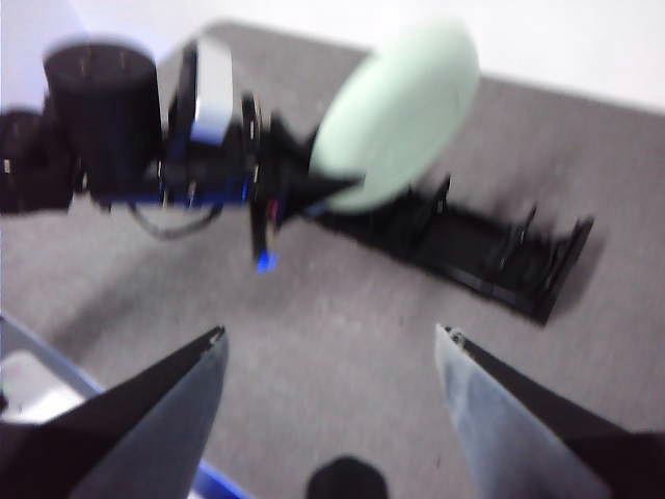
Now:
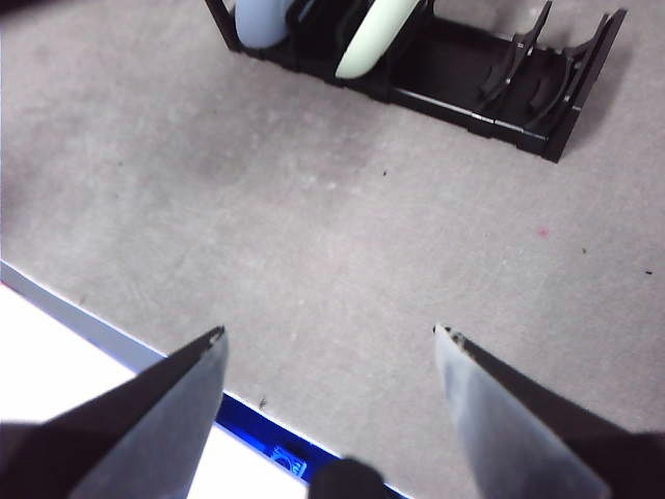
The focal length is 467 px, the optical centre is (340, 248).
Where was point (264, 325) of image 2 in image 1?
[290, 446]
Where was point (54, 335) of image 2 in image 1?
hidden
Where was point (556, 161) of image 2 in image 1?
[542, 326]
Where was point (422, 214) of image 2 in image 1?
[431, 359]
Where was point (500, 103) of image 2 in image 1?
[498, 274]
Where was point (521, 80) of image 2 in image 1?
[515, 258]
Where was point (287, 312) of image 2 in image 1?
[311, 436]
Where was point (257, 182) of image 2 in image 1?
[295, 318]
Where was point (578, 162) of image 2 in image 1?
[560, 329]
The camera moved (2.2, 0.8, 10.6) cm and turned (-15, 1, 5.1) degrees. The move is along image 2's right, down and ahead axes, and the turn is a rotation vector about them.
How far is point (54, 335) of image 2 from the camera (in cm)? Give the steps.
In image 1: hidden, so can't triangulate
Estimated depth ≈ 46.5 cm
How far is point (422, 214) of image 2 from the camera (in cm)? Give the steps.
In image 1: (431, 359)
Lens distortion: small
With the camera's turn undone = (431, 359) rotated by (15, -1, -5.1) degrees = (424, 227)
Shift in y = 227 - 214 = 13 px
Pixels from centre = 227 - 248 = -21 px
Depth = (focal length · move down - pixels from centre · move ahead) / shift = (467 · 0.8 - (-21) · 10.6) / 13 = (373.6 - (-222.6)) / 13 = 596.2 / 13 = 45.9 cm
